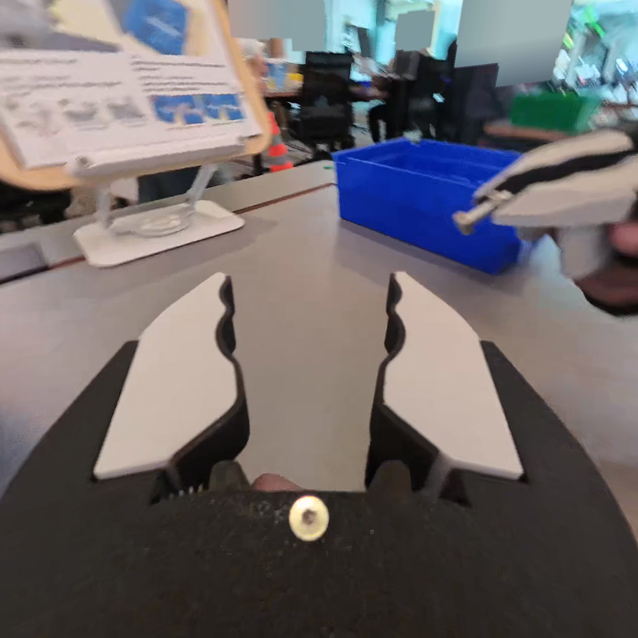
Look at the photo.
Can you tell how far the spot at <271, 606> is from the camera? I need it in centimetres. Round it.
4

Depth estimate for the spot at <265, 630>, please. I need it in centimetres. Round it.
4

I want to know how far the spot at <431, 193> is from the camera. I need it in centimetres. Round it.
39

Please estimate how far the spot at <336, 55> lies from the spot at <614, 151>. I need it in centimetres. Round it.
292

camera to the spot at <332, 186> distance pls
I need it in centimetres. Round it.
67

i need the depth for the spot at <614, 151>
I need it in centimetres. Round it.
17

Is the spot at <336, 55> nearer the camera than the spot at <119, 93> is? Reply YES or NO.
NO.

